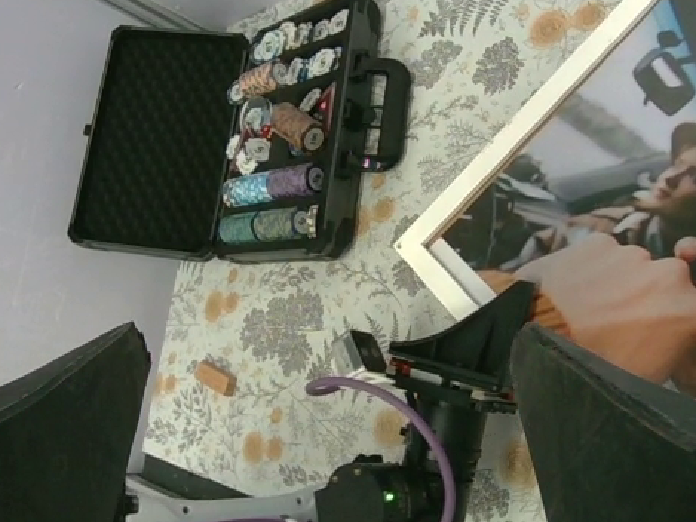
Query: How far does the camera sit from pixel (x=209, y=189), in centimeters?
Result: 87.6 cm.
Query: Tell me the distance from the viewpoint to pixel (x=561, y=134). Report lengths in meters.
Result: 0.531 m.
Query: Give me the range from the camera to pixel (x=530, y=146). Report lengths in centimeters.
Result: 54.6 cm.
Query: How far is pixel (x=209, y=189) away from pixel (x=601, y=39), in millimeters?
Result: 535 mm.
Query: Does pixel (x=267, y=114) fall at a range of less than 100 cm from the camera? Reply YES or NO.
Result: YES.
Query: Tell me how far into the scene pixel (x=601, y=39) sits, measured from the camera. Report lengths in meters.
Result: 0.529 m.
